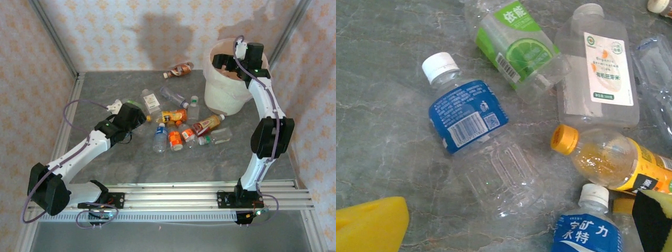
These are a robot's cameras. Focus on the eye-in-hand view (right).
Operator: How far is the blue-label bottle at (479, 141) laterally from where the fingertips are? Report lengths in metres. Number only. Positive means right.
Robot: -0.034
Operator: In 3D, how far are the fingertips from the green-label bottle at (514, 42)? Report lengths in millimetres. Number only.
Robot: 177
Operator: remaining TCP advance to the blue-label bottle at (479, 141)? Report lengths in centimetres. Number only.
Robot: 9.4
